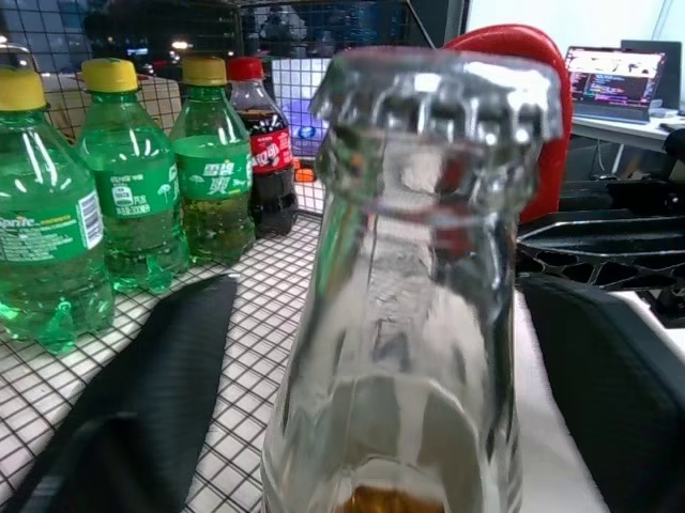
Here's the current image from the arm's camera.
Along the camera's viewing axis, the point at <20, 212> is 21.5 cm out.
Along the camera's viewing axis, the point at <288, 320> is 29.7 cm out.
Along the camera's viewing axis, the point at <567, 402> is 7.2 cm out.
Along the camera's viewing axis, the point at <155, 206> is 29.1 cm out.
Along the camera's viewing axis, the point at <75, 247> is 23.8 cm out.
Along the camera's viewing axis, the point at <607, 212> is 12.2 cm out.
